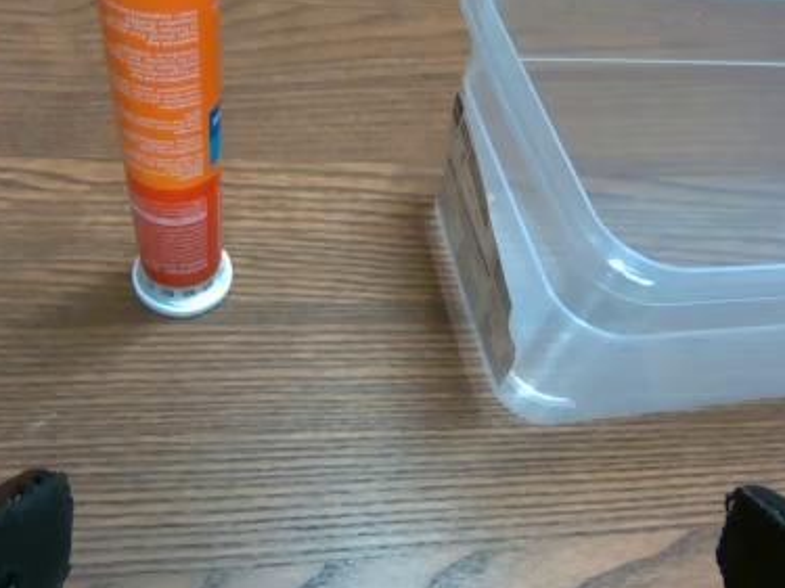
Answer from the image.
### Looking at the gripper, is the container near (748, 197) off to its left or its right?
right

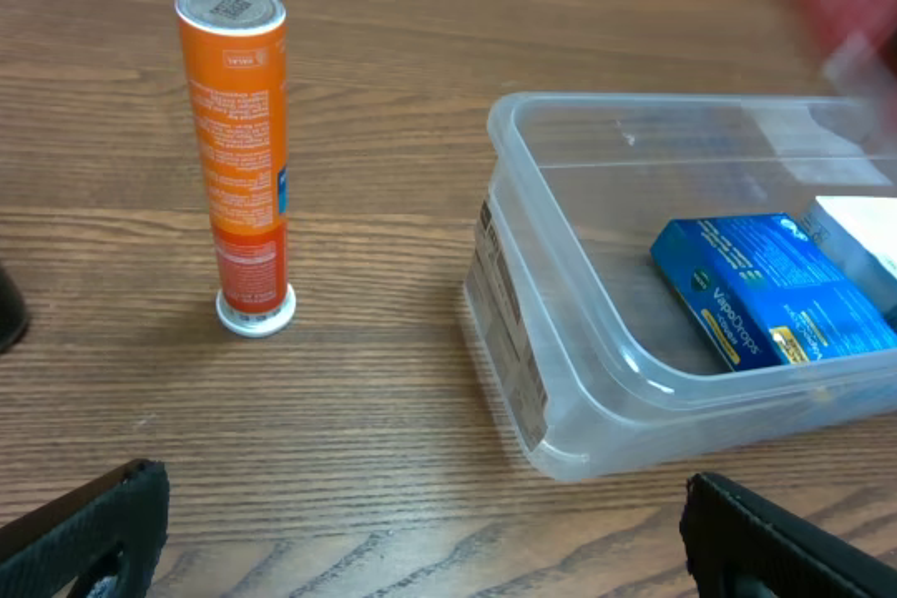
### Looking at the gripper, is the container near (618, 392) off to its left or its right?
right

